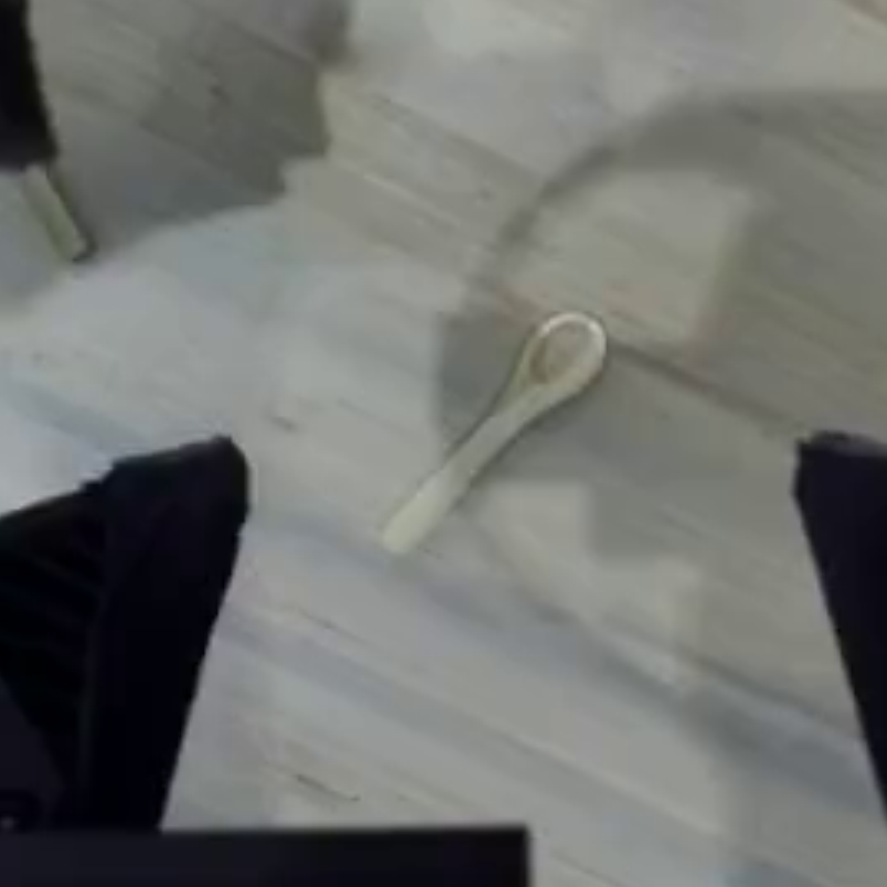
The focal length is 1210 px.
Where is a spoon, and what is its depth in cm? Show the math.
Pixel: (557, 369)
Endpoints: (382, 536), (595, 323)
Span in pixels = √((595 − 382)² + (536 − 323)²) = 301 px
Physical span ≈ 10.9 cm
Distance = focal length × physical span ÷ span in pixels = 1210 × 10.9 ÷ 301 = 43.8 cm
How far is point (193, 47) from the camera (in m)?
0.41
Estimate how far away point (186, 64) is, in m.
0.41
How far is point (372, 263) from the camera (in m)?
0.42
